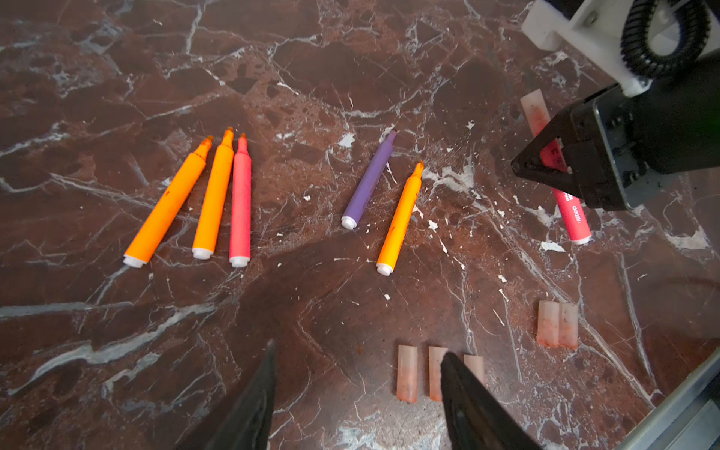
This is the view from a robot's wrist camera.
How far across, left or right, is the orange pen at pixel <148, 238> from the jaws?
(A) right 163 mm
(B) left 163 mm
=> (B) left 163 mm
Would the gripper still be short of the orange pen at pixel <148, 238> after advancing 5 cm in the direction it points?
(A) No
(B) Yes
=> (B) Yes
